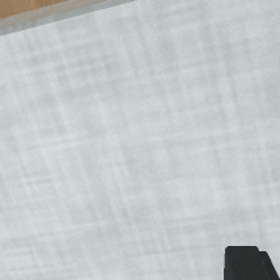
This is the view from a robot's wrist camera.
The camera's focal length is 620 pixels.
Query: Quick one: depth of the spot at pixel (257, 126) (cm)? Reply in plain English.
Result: The distance from the camera to the spot at pixel (257, 126) is 19.8 centimeters.
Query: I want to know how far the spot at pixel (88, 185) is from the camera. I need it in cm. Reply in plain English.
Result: From the viewpoint of this photo, the spot at pixel (88, 185) is 22.0 centimeters away.
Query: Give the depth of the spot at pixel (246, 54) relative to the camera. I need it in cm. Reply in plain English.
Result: The estimated depth of the spot at pixel (246, 54) from the camera is 19.0 centimeters.
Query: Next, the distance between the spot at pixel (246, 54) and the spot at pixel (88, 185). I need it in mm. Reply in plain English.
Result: The actual distance between the spot at pixel (246, 54) and the spot at pixel (88, 185) is close to 73 millimeters.
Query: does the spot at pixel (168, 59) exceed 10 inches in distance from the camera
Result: no
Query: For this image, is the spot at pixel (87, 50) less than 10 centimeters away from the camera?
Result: no
